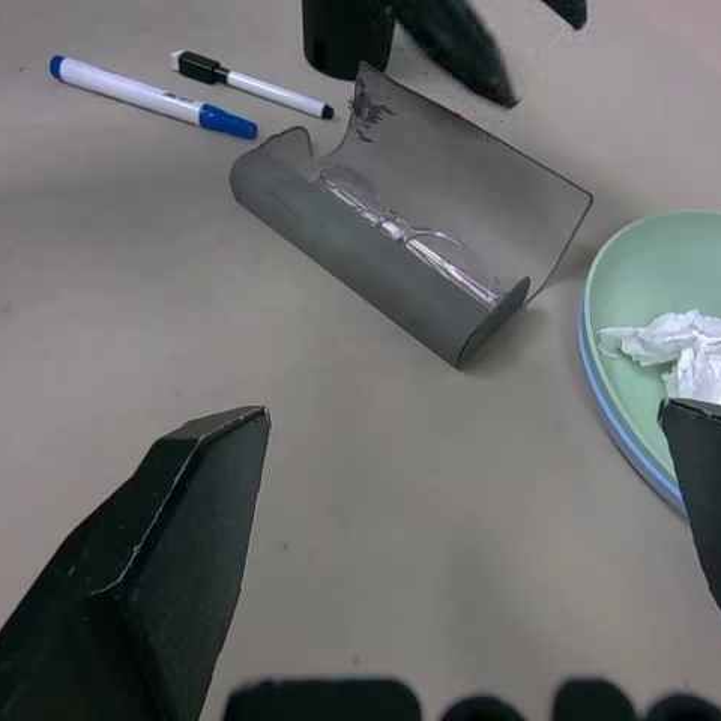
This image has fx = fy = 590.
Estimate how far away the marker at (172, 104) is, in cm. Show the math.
True span ≈ 13.1 cm
Endpoints: (50, 65), (256, 132)
Span in pixels = √((256 - 50)² + (132 - 65)²) = 217 px
Distance = focal length × true span / span in pixels = 590 × 13.1 / 217 = 35.6 cm
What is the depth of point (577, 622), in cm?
20.3
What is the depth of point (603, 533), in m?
0.22
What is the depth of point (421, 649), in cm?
19.1
